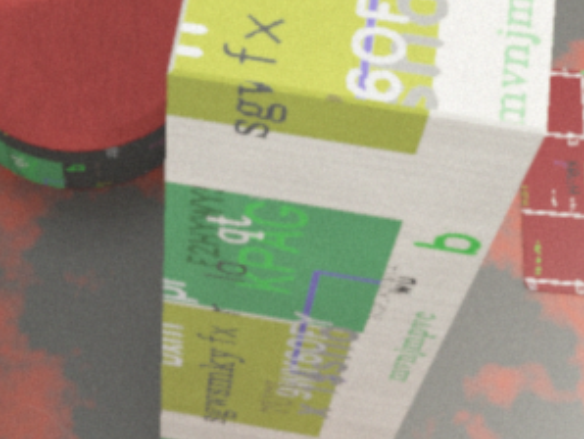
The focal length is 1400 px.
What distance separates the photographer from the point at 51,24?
448 millimetres

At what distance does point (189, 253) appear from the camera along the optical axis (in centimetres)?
30.3

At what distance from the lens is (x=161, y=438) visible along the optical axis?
42.1 centimetres

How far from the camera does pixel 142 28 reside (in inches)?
17.74

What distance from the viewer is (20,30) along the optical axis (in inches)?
17.57

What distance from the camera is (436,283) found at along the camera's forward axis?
0.981 ft

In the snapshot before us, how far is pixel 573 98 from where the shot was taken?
494 millimetres

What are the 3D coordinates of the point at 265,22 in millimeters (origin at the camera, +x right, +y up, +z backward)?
(-5, 35, -246)

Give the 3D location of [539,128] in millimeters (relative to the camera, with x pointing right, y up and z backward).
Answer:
(42, 15, -241)

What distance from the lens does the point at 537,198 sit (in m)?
0.475

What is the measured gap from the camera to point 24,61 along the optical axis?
44.1 cm
